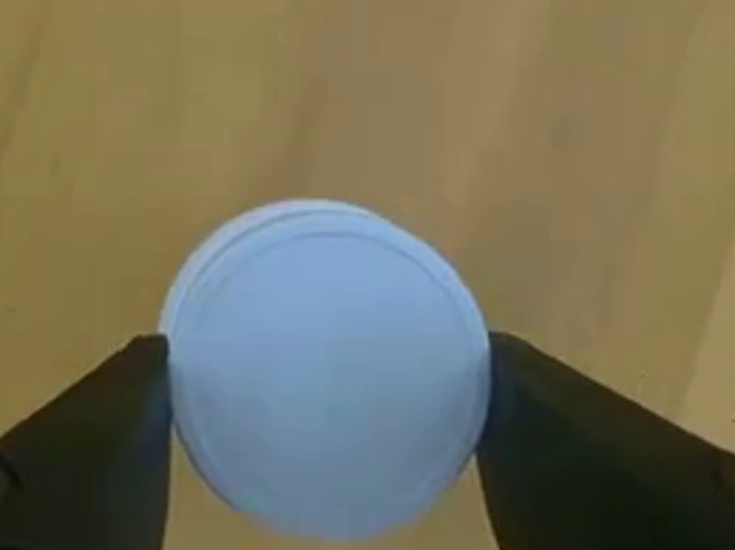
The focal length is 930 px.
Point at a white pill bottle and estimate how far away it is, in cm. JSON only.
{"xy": [324, 369], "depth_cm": 10.1}
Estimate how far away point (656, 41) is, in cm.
18.1
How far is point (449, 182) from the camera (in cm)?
17.9
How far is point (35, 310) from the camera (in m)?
0.175
